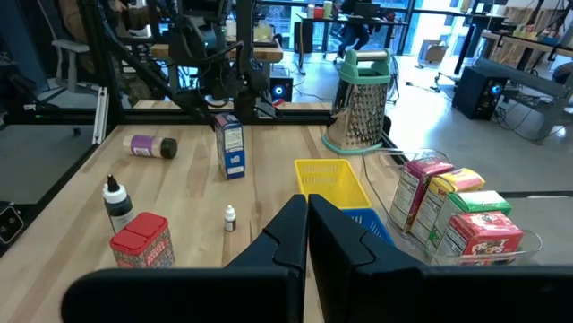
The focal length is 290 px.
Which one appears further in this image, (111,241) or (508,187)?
(508,187)

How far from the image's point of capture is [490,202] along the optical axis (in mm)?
382

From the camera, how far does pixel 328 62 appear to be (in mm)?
4490

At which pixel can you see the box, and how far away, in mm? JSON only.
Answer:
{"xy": [231, 147], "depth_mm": 582}

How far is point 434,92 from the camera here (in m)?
3.855

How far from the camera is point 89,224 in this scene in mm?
480

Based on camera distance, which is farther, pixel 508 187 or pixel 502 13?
pixel 502 13

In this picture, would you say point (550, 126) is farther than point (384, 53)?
Yes

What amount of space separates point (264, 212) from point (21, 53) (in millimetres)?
3201

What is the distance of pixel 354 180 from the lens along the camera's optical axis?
21.53 inches

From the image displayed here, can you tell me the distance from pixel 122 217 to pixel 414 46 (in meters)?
5.246

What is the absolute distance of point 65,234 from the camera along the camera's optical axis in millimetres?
458

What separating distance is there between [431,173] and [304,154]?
1.084 ft

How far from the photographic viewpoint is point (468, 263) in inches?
13.99

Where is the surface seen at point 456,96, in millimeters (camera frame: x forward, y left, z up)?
(3363, -1996, 756)

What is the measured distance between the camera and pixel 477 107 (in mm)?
3066

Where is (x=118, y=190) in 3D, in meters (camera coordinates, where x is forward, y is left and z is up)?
(0.415, 0.238, -0.042)

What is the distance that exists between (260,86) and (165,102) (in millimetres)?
456
